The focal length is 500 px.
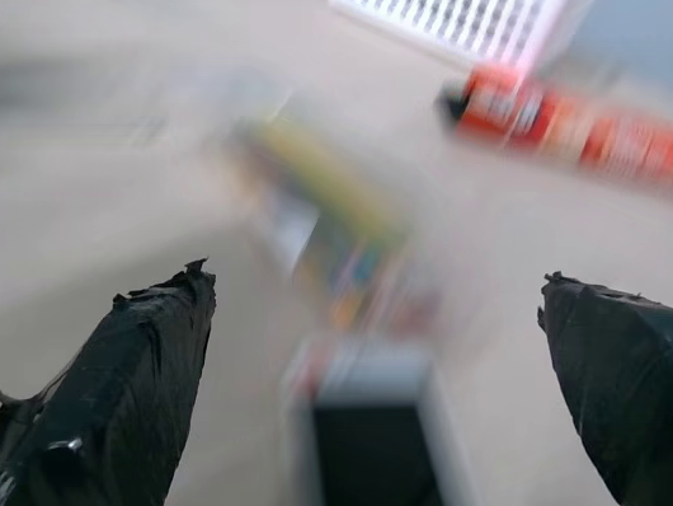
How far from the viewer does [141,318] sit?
0.235 feet

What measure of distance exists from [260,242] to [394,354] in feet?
0.27

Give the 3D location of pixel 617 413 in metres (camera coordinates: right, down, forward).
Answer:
(0.042, 0.024, 0.075)

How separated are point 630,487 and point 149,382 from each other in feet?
0.23

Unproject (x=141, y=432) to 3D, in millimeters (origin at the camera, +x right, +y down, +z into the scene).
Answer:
(-26, 24, 65)

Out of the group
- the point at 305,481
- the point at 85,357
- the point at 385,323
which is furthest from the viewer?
the point at 385,323

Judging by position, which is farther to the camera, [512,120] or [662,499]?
[512,120]

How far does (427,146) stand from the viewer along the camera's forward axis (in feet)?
1.06

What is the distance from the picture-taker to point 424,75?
41.5 cm

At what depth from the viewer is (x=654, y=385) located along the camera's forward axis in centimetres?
6.8

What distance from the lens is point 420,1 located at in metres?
0.46

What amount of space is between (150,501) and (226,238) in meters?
0.17

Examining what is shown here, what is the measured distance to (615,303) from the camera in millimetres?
79

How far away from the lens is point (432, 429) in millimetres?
172

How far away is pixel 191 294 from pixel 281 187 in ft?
0.57

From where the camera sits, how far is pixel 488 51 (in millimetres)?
439

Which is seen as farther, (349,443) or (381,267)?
(381,267)

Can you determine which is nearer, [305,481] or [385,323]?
[305,481]

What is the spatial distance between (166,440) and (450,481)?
0.370ft

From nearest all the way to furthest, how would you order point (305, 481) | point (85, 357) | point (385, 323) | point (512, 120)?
point (85, 357) < point (305, 481) < point (385, 323) < point (512, 120)

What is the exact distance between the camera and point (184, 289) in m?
0.09

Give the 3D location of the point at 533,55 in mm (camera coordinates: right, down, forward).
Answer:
(164, -165, 420)

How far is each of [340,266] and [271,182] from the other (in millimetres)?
69
